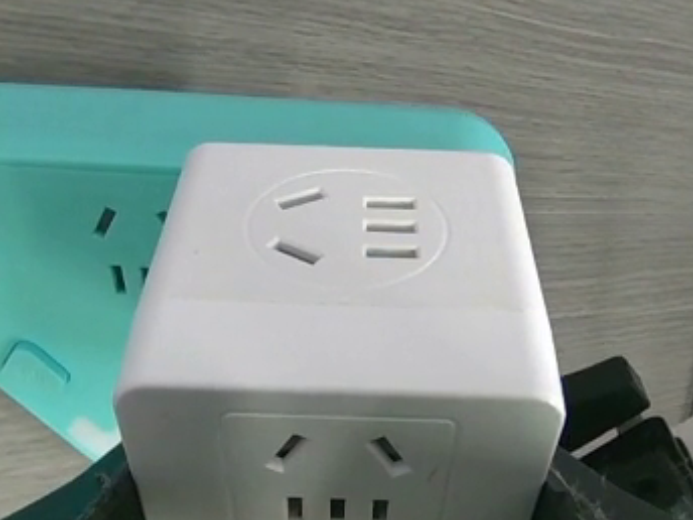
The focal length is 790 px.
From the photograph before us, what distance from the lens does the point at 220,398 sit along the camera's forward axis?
0.10m

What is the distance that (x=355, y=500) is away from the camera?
11.2 cm

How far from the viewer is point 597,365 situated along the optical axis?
0.764 ft

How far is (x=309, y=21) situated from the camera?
262 mm

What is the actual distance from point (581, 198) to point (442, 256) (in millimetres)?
244

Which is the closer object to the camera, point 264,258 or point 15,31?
point 264,258

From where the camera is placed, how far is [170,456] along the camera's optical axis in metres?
0.11

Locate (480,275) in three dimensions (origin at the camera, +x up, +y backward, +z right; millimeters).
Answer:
(-2, -113, 19)

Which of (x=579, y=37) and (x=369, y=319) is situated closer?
(x=369, y=319)

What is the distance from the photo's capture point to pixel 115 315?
0.572 ft

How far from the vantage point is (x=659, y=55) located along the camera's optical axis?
359 mm

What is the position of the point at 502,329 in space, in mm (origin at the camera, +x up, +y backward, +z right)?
(-9, -106, 21)

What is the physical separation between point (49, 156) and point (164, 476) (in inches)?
2.98

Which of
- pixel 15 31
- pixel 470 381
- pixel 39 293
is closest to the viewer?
pixel 470 381

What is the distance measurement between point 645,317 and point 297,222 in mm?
301

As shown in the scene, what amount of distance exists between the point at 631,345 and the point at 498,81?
15.0cm

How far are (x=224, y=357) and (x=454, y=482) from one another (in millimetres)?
37

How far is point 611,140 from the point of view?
34.9cm

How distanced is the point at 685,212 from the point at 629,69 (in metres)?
0.08

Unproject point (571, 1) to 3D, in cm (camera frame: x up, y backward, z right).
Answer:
(10.2, -32.5, 9.0)

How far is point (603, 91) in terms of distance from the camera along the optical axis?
34.1 centimetres

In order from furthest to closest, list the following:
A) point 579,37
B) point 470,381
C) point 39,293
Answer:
point 579,37
point 39,293
point 470,381
